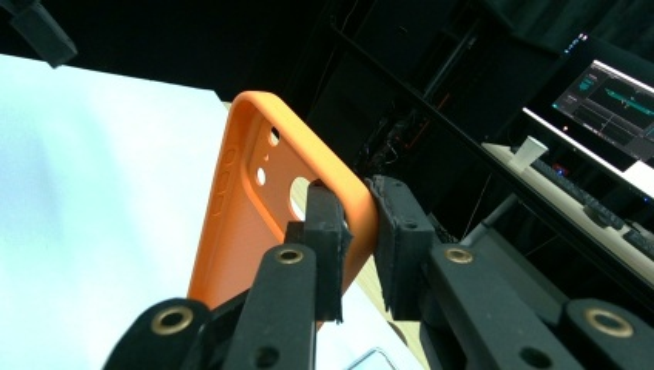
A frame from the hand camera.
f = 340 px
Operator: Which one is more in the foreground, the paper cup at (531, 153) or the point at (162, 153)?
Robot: point at (162, 153)
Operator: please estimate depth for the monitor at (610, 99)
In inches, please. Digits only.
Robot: 48.0
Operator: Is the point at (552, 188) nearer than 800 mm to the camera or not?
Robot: nope
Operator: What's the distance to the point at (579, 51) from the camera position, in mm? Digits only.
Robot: 1278
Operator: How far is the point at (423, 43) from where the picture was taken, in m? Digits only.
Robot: 1.392
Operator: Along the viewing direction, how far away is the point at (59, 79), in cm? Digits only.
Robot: 46.5
